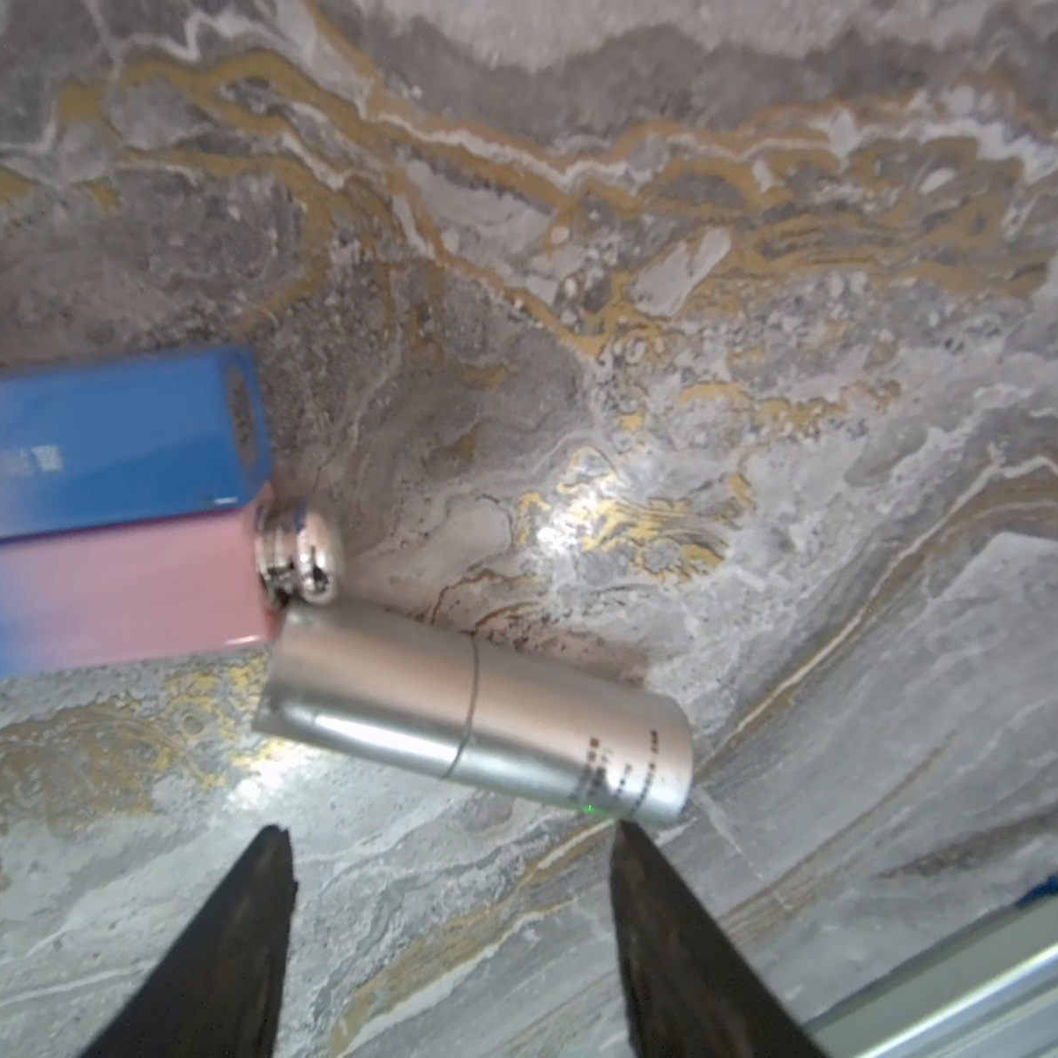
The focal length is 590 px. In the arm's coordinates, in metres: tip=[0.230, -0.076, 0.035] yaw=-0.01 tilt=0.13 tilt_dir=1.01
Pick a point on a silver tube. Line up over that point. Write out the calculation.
Silver tube: pixel (386, 689)
Where the gripper would land: (450, 732)
Offset right in the picture ≈ -0.011 m
Offset up in the picture ≈ 0.025 m
Picture right, in the arm's axes = (cos(yaw), sin(yaw)) = (cos(-0.01), sin(-0.01)) = (1.000, -0.010)
Picture up, in the arm's axes = (-sin(yaw), cos(yaw)) = (0.010, 1.000)
Move = offset right · picture right + offset up · picture up = -0.011 · (1.000, -0.010) + 0.025 · (0.010, 1.000) = (-0.011, 0.025) m
Target = tip + move = (0.230, -0.076) + (-0.011, 0.025) = (0.219, -0.051) m
Length of the move = √((-0.011)² + 0.025²) = 0.027 m
Lined up already (within 0.02 m)? 0.027 ≥ 0.02, so no
